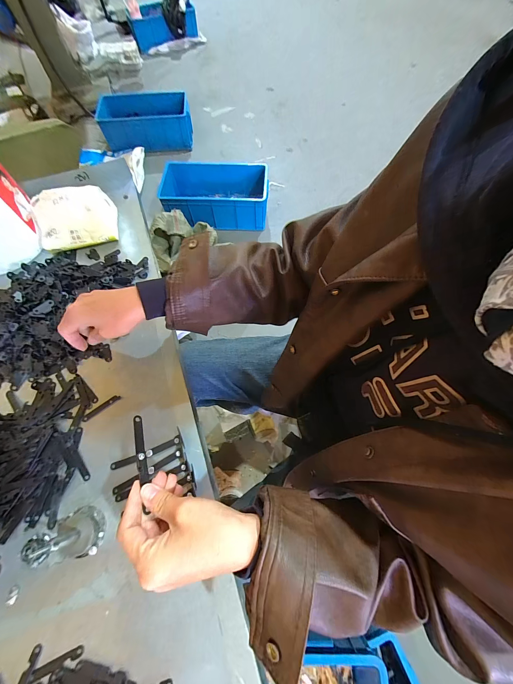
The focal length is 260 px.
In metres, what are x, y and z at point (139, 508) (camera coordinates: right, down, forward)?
(-0.099, 0.142, 0.218)

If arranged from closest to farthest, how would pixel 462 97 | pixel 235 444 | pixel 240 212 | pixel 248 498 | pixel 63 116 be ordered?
pixel 462 97 → pixel 248 498 → pixel 235 444 → pixel 240 212 → pixel 63 116

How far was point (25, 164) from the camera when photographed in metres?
1.24

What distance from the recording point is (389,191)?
20.4 cm

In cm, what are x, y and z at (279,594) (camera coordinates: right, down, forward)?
(1.6, 18.0, 18.4)

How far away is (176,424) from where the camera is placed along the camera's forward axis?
33.9cm

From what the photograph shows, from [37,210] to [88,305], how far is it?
260 millimetres

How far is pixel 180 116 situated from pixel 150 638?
224.8 centimetres

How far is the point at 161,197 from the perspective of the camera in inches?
54.15

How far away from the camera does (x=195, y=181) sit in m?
1.56

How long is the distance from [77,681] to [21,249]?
1.843 feet

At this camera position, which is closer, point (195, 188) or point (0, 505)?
point (0, 505)

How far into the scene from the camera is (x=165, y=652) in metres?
0.26

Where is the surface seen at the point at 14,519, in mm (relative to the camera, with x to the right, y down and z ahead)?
(-283, 207, 300)

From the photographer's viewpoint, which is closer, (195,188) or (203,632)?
(203,632)

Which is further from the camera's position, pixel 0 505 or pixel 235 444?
pixel 235 444

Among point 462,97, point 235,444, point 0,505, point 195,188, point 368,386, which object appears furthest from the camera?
point 195,188

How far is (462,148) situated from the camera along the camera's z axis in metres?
0.16

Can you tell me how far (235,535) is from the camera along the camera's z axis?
7.85 inches

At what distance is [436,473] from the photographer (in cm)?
17.0

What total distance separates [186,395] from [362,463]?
9.32 inches

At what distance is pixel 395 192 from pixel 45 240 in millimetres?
531

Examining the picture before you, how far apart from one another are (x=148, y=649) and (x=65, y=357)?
35.5cm
